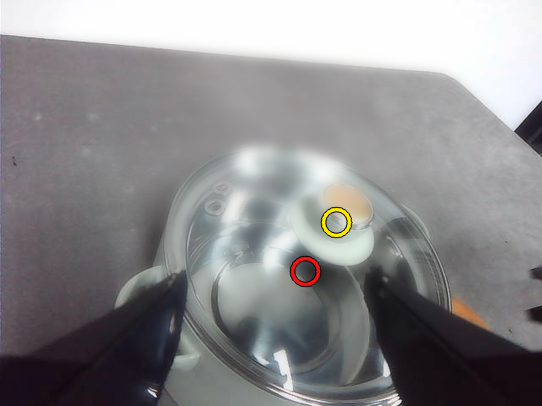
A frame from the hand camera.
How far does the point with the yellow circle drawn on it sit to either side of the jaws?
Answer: right by 4.1 centimetres
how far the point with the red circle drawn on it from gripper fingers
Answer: 31.2 centimetres
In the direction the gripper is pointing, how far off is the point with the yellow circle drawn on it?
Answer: 13.1 centimetres
